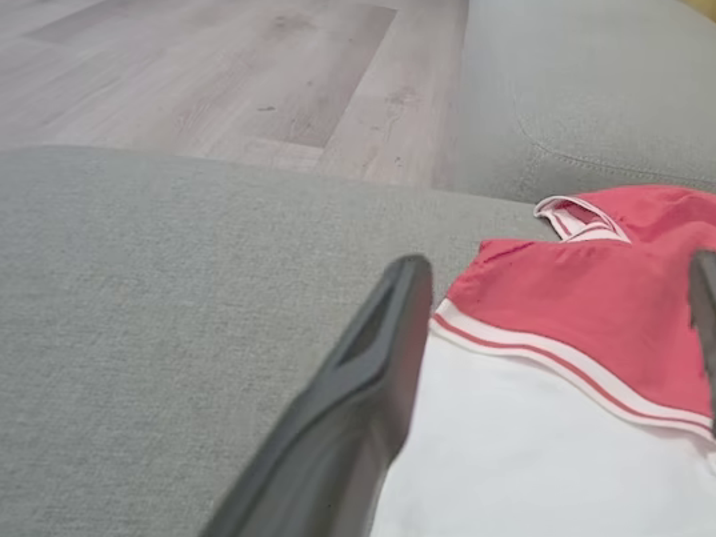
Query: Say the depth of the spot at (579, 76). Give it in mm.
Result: About 756mm from the camera.
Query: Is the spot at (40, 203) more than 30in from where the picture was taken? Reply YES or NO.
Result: NO.
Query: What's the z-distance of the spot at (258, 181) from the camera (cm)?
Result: Depth: 45.2cm.
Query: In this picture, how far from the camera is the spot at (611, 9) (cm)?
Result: Depth: 106.8cm.
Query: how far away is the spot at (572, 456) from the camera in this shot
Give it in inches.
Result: About 9.6in.
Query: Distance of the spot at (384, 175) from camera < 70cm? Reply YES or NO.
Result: NO.
